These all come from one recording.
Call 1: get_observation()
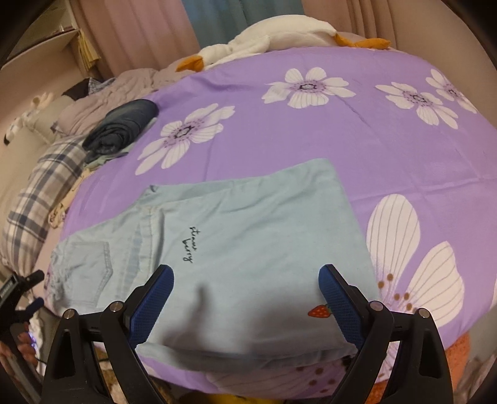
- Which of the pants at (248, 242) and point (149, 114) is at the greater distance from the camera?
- point (149, 114)
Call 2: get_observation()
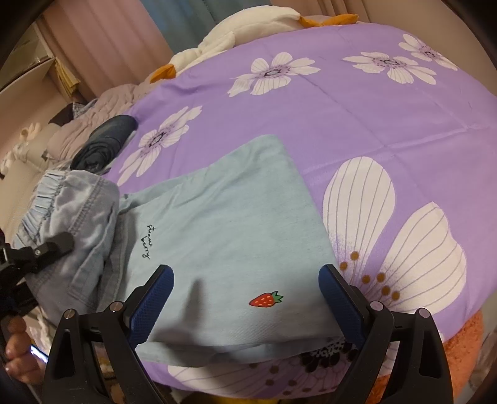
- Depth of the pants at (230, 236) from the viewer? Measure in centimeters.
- approx. 15.4 cm
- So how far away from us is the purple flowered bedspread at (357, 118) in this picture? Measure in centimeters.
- approx. 18.1 cm
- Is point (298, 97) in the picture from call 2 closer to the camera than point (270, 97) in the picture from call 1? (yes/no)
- yes
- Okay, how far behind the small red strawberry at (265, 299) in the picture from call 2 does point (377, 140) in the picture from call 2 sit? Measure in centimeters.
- approx. 3.8 cm
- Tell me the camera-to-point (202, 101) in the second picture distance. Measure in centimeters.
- approx. 42.1 cm
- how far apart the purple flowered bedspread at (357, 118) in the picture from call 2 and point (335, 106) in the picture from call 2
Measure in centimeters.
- approx. 4.4 cm
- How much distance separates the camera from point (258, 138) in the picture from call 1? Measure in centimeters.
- approx. 28.8 cm
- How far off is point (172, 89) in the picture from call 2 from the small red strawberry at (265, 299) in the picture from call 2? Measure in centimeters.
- approx. 65.7 cm
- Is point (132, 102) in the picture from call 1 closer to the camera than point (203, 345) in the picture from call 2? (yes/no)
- no
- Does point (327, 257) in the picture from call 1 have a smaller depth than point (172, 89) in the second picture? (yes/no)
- yes
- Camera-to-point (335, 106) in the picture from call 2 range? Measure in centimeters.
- approx. 21.0 cm
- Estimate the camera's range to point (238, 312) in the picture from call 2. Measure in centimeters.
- approx. 11.4 cm
